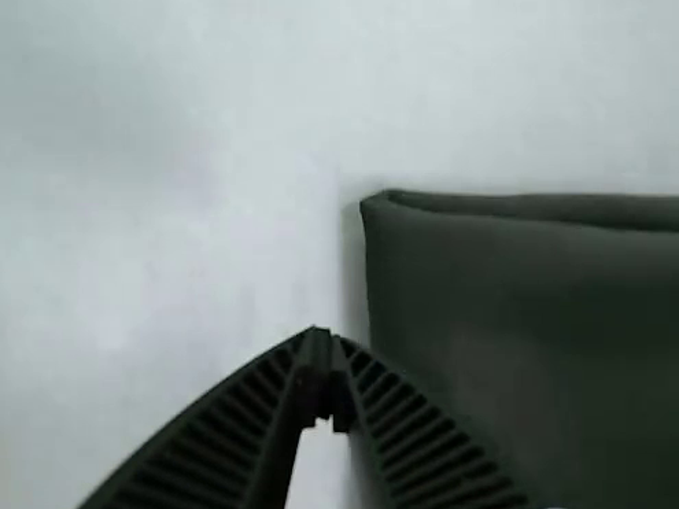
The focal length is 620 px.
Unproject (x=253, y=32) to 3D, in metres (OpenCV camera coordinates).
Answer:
(-0.024, -0.061, 0.173)

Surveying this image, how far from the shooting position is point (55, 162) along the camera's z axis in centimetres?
18.3

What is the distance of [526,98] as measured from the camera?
0.585 ft

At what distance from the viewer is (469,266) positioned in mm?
186

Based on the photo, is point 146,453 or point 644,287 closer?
point 146,453

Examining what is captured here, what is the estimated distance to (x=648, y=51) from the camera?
0.175 m

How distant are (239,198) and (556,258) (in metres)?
0.097

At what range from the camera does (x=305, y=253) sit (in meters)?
0.191

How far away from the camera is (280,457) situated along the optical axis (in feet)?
0.338

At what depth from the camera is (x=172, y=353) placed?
201 mm

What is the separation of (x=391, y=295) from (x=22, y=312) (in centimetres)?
11.5

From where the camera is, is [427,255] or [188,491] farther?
[427,255]

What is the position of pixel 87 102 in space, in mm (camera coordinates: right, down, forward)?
(-71, -43, 179)

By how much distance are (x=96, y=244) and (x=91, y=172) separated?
22mm

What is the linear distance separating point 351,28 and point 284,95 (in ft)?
0.086

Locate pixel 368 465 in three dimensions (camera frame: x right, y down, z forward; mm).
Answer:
(4, 32, 94)

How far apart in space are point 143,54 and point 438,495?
14.3 cm

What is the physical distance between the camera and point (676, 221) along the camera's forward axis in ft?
0.607

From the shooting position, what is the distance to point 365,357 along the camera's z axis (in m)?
0.123

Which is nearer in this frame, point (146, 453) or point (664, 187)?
point (146, 453)

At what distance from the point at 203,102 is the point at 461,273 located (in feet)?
0.297
